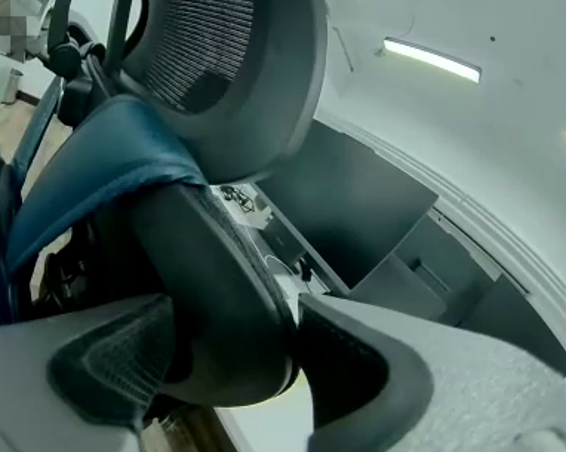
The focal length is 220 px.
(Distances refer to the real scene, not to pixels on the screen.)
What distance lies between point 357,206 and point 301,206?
0.152 metres

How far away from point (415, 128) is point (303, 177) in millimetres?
2922

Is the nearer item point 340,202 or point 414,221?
point 414,221

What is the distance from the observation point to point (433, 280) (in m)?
0.754

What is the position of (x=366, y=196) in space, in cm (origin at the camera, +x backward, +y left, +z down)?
(-55.4, -20.9, -6.9)

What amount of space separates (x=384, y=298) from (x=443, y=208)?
8.723ft

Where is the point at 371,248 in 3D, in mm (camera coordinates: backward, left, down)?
(-518, -201, 53)

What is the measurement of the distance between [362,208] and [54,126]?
254.2 centimetres

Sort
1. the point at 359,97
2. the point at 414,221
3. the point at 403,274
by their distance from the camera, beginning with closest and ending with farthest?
the point at 414,221, the point at 403,274, the point at 359,97

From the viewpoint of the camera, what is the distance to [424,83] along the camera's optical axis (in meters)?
2.547

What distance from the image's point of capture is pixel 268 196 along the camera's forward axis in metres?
0.691

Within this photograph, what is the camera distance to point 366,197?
554mm

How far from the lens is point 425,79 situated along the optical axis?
249.3 centimetres

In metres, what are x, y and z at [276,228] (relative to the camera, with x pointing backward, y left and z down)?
(-0.745, 0.021, 0.010)

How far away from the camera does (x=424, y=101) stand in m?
2.613

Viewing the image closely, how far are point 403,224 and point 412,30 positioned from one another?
302.4 centimetres

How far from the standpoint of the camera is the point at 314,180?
63.4cm

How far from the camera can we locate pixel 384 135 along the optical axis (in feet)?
9.722

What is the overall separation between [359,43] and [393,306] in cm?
375.1

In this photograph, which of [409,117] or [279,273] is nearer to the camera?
[279,273]

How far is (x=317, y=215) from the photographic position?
600 mm

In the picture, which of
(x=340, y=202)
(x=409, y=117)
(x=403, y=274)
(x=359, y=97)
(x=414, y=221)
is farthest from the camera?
(x=359, y=97)

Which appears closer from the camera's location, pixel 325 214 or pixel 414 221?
pixel 414 221
